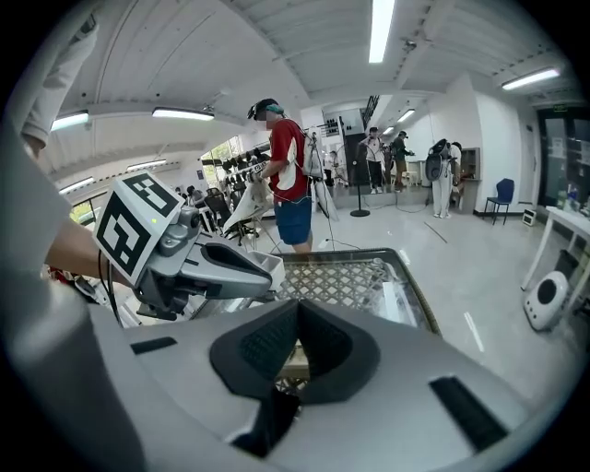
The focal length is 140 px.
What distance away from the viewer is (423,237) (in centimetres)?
152.2

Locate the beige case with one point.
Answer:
(291, 359)

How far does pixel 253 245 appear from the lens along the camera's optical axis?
7.520 feet

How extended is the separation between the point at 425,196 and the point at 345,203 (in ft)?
6.453

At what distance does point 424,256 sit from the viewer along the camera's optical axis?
122.2 cm

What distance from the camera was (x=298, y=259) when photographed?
0.519 metres

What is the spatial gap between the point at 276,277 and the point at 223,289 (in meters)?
0.274

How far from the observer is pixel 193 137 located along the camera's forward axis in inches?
116.21

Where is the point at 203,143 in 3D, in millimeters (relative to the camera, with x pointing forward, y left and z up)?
(3597, 3242, 2970)

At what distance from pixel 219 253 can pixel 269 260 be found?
29.1 centimetres

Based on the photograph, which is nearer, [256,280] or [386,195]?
[256,280]

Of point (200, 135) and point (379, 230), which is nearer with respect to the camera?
point (379, 230)

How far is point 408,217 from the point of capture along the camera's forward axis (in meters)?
2.162

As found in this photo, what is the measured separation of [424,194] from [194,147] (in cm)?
667.8

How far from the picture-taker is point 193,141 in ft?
10.385

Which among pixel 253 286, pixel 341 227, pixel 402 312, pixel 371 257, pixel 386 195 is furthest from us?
pixel 386 195

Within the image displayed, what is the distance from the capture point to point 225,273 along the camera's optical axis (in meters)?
0.127

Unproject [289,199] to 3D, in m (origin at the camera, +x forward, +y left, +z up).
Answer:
(0.907, 0.077, 0.219)
